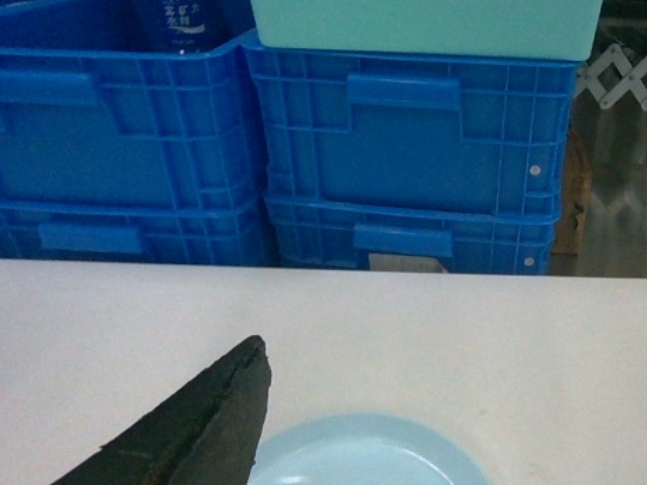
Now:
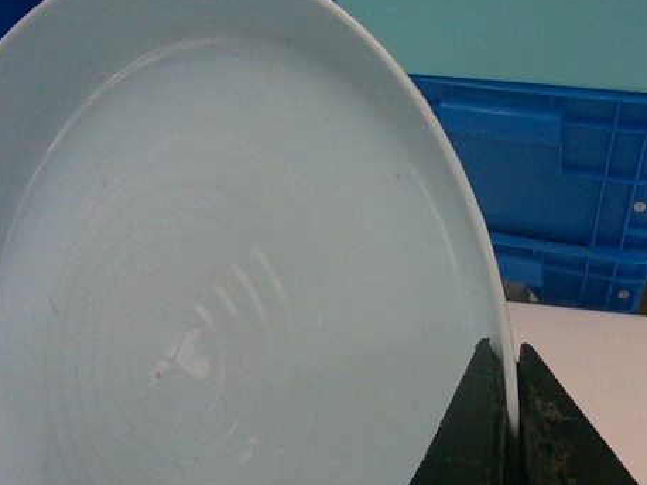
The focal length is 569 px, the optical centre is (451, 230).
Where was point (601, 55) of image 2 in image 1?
[488, 24]
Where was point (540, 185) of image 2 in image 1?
[445, 155]
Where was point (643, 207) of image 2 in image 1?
[538, 170]
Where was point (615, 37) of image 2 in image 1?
[499, 6]
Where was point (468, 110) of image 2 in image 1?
[375, 81]
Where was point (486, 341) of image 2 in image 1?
on the gripper
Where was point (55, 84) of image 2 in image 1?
out of view
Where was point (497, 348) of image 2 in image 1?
on the gripper
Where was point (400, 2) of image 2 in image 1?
out of view
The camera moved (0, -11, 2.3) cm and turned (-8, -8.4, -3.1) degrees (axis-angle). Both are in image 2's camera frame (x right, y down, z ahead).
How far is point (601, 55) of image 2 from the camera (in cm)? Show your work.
In image 1: (488, 24)
Lens distortion: small
Corrected for the turn = (488, 24) rotated by (8, 8.4, 3.1) degrees = (593, -73)
Shift in y = -73 - 55 = -128 px
Pixels from centre = -73 - 230 = -303 px
Depth = (focal length · move down - pixels from centre · move ahead) / shift = (569 · (-11) - (-303) · 2.3) / (-128) = (-6259 - (-696.9)) / (-128) = -5562.1 / (-128) = 43.5 cm
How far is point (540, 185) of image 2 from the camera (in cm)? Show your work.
In image 1: (445, 155)
Lens distortion: small
Corrected for the turn = (445, 155) rotated by (8, 8.4, 3.1) degrees = (537, 73)
Shift in y = 73 - 185 = -112 px
Pixels from centre = 73 - 230 = -157 px
Depth = (focal length · move down - pixels from centre · move ahead) / shift = (569 · (-11) - (-157) · 2.3) / (-112) = (-6259 - (-361.1)) / (-112) = -5897.9 / (-112) = 52.7 cm
